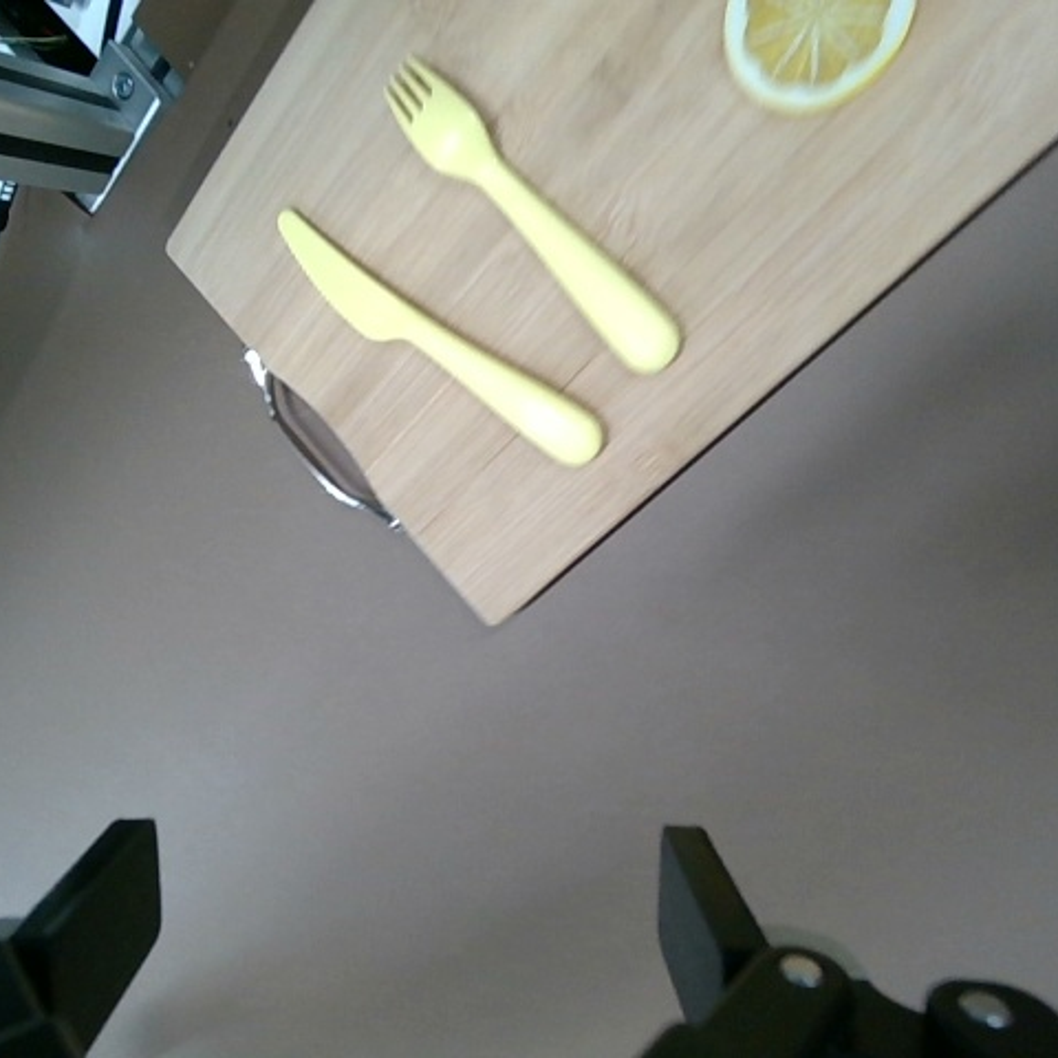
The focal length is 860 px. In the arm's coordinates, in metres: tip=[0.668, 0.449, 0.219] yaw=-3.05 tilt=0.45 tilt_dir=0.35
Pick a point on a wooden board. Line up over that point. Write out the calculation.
Wooden board: at (768, 225)
Going straight down, the gripper lands at: (663, 564)
Offset right in the picture ≈ 0.035 m
Offset up in the picture ≈ 0.131 m
Picture right, in the arm's axes = (cos(yaw), sin(yaw)) = (cos(-3.05), sin(-3.05)) = (-0.996, -0.091)
Picture up, in the arm's axes = (-sin(yaw), cos(yaw)) = (0.091, -0.996)
Move = offset right · picture right + offset up · picture up = 0.035 · (-0.996, -0.091) + 0.131 · (0.091, -0.996) = (-0.023, -0.134) m
Target = tip + move = (0.668, 0.449) + (-0.023, -0.134) = (0.645, 0.315) m
Length of the move = √((-0.023)² + (-0.134)²) = 0.136 m
Lined up already (within 0.02 m)? 0.136 ≥ 0.02, so no
